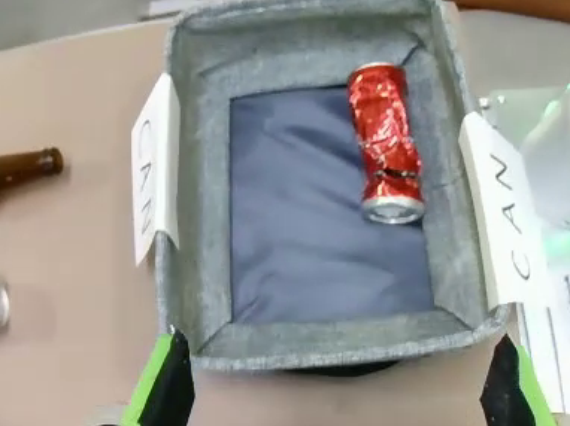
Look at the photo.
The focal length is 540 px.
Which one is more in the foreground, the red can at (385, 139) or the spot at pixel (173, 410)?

The spot at pixel (173, 410).

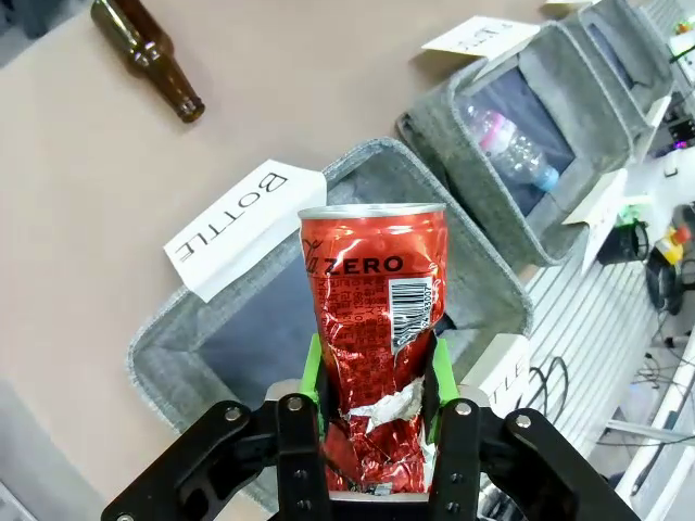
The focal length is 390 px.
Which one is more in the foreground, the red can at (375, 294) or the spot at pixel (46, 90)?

The red can at (375, 294).

